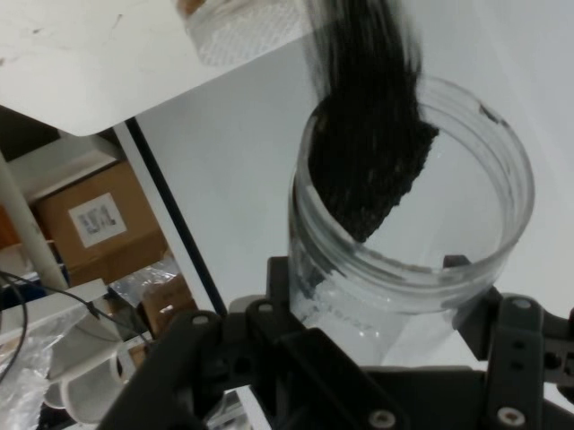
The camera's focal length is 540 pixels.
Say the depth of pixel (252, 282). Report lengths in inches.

41.2

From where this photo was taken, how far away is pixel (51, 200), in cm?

122.6

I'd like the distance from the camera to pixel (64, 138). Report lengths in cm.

109.1

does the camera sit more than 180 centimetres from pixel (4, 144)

No.

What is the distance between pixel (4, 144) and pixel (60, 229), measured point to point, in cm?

21.9

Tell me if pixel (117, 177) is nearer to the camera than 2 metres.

Yes.

